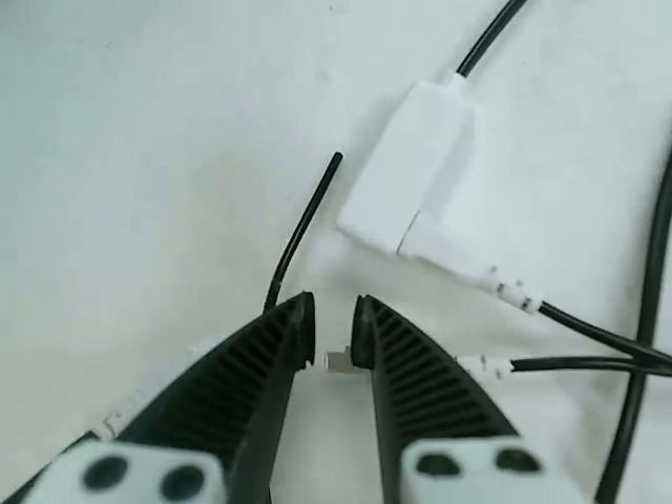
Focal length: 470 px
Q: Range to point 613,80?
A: around 14.1 cm
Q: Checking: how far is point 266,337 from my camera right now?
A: around 11.4 cm
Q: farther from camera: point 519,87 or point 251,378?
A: point 519,87
